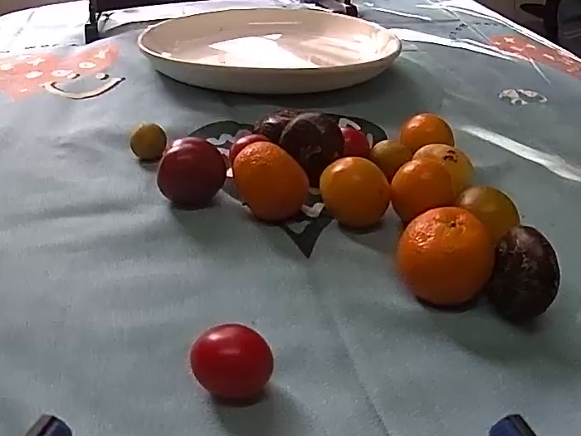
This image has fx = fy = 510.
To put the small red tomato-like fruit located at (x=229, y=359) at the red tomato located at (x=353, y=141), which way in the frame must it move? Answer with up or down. up
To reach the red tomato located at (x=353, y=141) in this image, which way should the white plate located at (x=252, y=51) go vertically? down
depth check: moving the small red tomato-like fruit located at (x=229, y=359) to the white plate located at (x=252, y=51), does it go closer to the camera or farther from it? farther
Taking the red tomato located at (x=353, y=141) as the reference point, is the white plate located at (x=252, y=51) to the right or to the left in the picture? left
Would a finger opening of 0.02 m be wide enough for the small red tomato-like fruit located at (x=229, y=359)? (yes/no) No
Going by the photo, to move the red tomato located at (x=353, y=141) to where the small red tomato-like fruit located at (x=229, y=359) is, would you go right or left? left
